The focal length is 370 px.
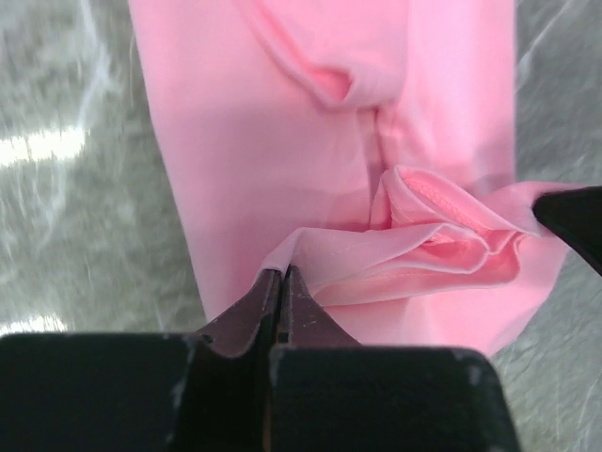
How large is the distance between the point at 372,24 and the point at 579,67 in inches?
7.76

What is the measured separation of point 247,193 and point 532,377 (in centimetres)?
31.2

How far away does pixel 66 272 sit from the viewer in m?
0.160

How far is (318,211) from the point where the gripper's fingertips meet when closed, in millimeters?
56

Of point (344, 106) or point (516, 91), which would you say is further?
point (516, 91)

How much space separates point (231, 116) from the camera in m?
0.175

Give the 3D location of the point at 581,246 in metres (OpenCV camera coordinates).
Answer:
(0.131, 0.008, 0.169)

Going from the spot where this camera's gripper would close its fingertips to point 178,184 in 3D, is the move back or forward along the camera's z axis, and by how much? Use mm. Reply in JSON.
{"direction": "forward", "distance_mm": 23}

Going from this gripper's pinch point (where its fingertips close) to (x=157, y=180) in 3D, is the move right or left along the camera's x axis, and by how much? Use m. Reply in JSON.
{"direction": "left", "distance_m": 0.059}

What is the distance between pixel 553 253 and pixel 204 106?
0.644 ft

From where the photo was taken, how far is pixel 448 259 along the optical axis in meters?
0.193

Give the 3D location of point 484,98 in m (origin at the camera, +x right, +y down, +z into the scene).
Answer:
(0.117, -0.082, 0.231)

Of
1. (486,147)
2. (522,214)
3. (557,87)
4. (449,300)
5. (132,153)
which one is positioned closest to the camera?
(132,153)

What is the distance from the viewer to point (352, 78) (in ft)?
0.606

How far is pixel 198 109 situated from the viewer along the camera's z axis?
0.169 m

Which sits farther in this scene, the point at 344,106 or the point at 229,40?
the point at 344,106

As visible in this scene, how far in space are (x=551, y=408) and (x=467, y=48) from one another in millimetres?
338

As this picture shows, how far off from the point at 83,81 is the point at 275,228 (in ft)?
0.346

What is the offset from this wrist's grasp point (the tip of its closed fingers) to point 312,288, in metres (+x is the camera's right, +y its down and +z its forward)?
(0.012, 0.009, 0.011)

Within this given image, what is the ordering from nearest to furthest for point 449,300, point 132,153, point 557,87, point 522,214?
point 132,153 < point 522,214 < point 449,300 < point 557,87

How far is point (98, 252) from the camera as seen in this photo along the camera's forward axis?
164 millimetres

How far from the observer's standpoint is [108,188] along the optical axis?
16.1 cm

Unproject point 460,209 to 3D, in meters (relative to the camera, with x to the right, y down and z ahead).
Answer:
(0.083, -0.010, 0.190)

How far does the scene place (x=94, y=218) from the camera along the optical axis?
16.1 cm

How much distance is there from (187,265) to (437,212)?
12.9 cm

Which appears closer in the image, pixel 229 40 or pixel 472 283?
pixel 229 40

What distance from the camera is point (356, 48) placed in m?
0.186
